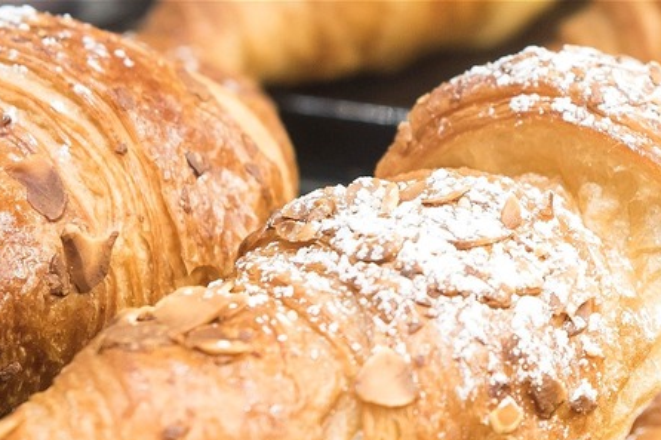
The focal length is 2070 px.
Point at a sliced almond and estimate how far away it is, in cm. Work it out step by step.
Pixel: (191, 308)
Endpoints: (154, 317), (234, 298)
Span in the image = sqrt((234 - 154)**2 + (317 - 298)**2) = 82 px
Real span ~ 1.3 cm
Depth = focal length * real span / span in the image = 2070 * 1.3 / 82 = 32.8 cm
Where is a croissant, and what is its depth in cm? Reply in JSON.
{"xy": [427, 320], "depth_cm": 34.5}
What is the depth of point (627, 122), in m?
0.370
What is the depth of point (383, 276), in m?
0.347
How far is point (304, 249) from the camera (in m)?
0.359
